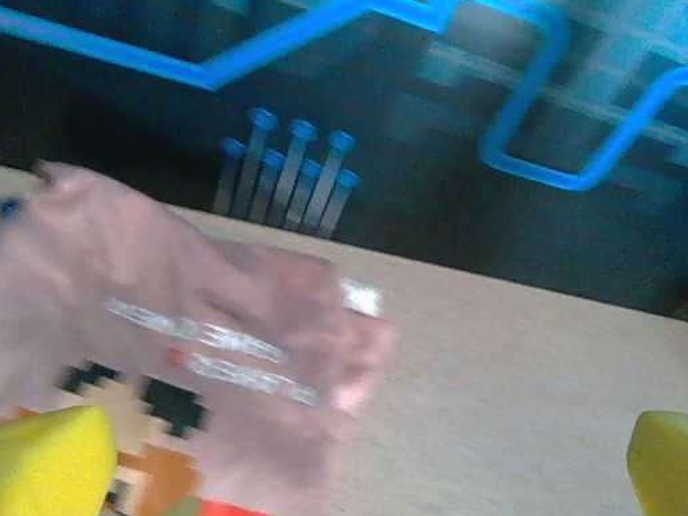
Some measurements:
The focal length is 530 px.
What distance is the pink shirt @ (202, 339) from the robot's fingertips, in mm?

~274 millimeters

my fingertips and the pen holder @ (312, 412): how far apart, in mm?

not in the image

